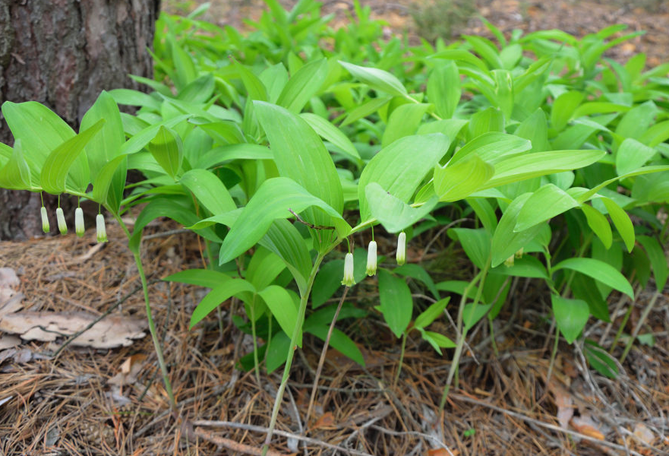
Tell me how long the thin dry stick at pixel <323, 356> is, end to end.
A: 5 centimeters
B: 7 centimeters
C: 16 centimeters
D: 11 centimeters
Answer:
D
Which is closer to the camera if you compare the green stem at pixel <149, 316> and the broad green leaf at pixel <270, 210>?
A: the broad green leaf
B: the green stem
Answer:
A
